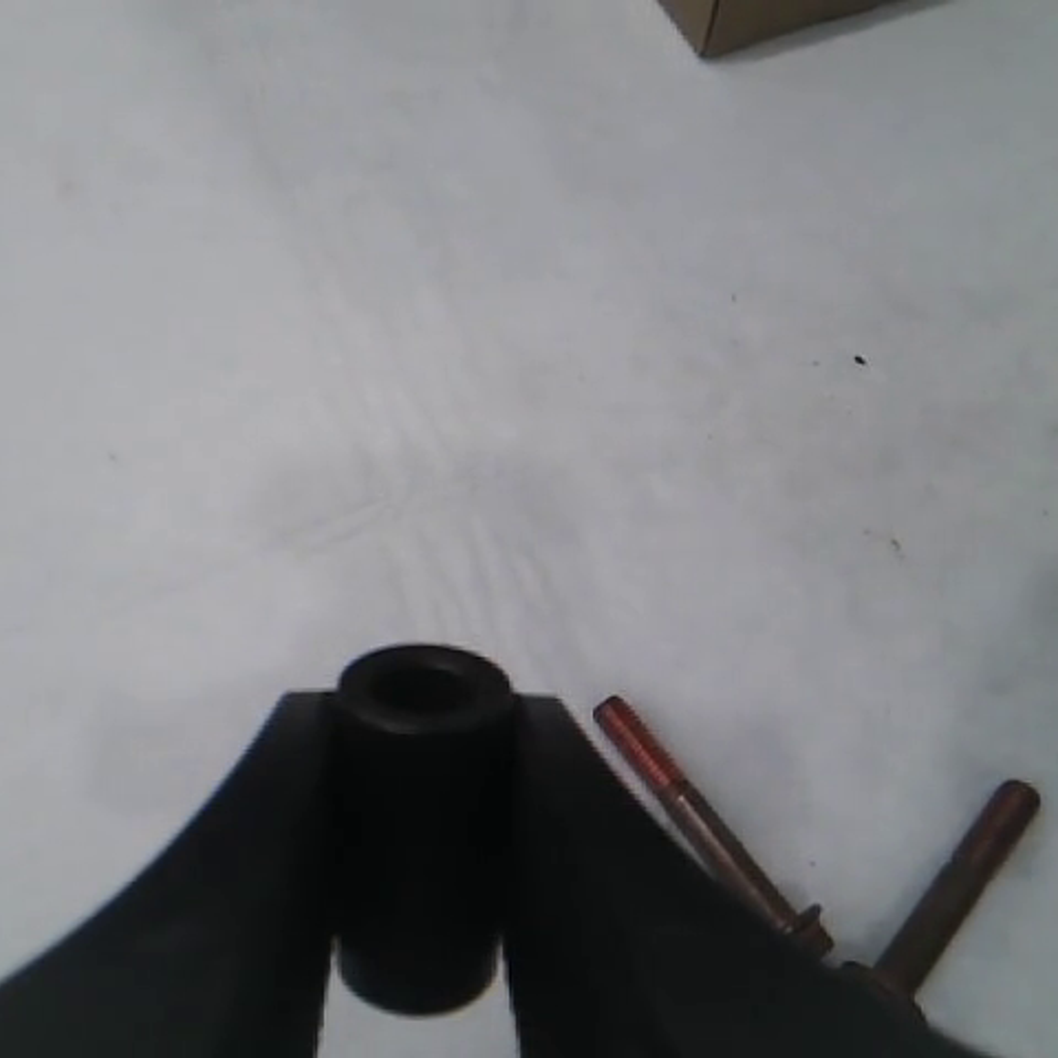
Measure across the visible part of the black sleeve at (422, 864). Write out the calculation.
True size ≈ 3.8 cm
Endpoints: (416, 1015), (431, 645)
Size in the image = √((431 − 416)² + (1015 − 645)²) = 370 px
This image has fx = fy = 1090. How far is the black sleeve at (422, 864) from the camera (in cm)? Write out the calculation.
Depth = focal length × true size ÷ size in the image = 1090 × 3.8 ÷ 370 = 11.2 cm
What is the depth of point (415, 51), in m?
0.401
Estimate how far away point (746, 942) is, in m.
0.073
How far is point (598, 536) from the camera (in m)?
0.307
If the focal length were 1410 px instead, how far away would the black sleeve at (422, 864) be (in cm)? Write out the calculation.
Depth = focal length × true size ÷ size in the image = 1410 × 3.8 ÷ 370 = 14.5 cm
